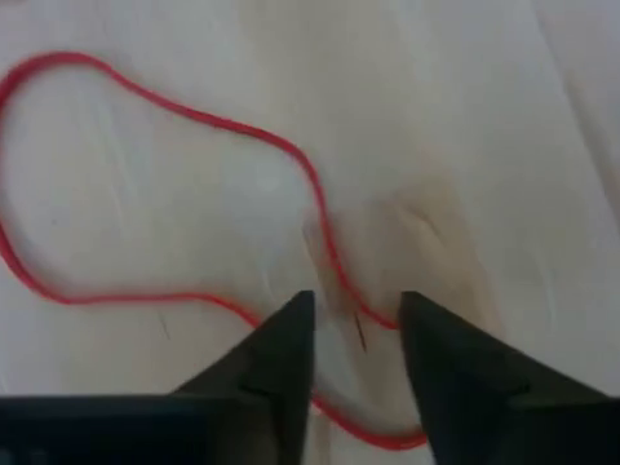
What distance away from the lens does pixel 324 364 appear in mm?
111

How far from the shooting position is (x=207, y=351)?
0.108 m

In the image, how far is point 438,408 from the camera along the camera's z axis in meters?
0.079

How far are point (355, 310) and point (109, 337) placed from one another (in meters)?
0.064

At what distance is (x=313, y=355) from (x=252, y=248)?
0.034 meters

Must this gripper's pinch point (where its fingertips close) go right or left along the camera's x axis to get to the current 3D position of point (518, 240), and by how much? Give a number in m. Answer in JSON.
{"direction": "right", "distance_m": 0.046}

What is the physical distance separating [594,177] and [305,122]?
86 mm

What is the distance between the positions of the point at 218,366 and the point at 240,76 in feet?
0.260

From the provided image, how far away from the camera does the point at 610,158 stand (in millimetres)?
121

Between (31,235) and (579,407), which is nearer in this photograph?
(579,407)

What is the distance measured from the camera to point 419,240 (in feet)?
0.377

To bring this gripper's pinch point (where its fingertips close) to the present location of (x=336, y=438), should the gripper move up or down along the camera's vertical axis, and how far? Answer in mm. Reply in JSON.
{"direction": "down", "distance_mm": 34}

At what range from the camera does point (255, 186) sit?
0.112m

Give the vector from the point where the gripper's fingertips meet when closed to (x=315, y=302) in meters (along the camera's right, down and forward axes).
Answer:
(-0.012, -0.001, 0.002)

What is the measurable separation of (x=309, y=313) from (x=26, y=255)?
7.4 centimetres

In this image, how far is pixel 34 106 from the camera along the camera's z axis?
10.9cm

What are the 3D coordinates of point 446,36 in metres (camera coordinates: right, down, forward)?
(0.039, -0.056, 0.119)

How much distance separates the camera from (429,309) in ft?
0.303

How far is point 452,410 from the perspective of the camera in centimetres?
7.3

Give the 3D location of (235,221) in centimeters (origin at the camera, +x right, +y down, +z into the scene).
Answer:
(-2.0, -0.3, 11.1)

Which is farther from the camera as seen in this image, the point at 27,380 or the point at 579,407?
the point at 27,380

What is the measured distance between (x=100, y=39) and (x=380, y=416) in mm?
125

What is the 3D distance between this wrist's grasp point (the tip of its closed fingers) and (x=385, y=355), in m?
0.015

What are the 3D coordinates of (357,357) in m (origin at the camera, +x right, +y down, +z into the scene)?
(0.013, 0.033, 0.111)
